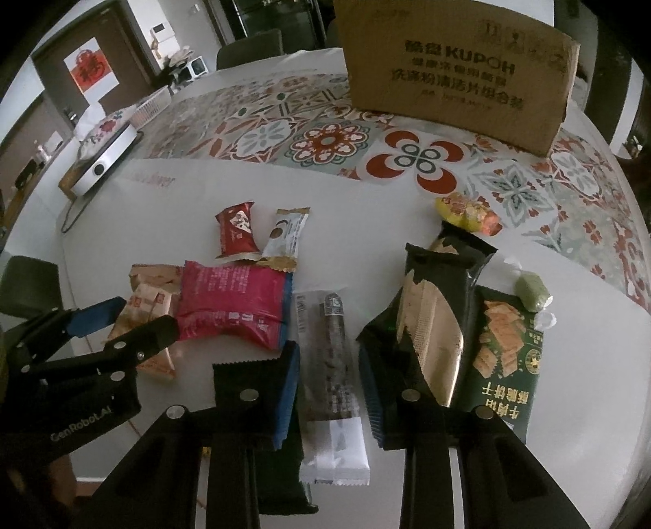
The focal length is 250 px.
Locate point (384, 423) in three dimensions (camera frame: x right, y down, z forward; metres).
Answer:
(0.016, 0.042, 0.064)

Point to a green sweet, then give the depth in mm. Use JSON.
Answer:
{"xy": [531, 291], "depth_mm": 108}

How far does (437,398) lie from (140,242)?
0.975ft

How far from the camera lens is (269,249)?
0.157m

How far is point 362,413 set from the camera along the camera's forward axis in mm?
110

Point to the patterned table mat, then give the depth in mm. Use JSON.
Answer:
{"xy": [261, 122], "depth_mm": 278}

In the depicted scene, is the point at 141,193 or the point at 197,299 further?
the point at 141,193

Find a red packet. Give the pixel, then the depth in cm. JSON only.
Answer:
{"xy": [236, 232], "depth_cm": 16.1}

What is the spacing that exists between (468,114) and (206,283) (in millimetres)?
273

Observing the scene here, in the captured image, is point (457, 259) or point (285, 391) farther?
point (457, 259)

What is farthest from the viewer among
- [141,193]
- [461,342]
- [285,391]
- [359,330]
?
[141,193]

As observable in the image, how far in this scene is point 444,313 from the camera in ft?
0.354

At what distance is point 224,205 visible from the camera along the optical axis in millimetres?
205

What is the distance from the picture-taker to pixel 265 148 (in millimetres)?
239

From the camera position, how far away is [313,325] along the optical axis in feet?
0.416

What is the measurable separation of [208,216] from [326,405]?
186mm

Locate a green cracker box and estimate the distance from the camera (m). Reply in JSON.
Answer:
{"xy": [509, 358], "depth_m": 0.097}

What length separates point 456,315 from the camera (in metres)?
0.107

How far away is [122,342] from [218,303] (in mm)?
60

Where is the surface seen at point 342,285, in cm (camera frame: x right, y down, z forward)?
(0.8, 0.3, 14.7)

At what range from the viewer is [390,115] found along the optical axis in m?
0.230

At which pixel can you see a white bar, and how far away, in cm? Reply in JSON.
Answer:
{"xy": [285, 238], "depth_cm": 15.7}

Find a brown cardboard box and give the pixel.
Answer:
[456, 77]
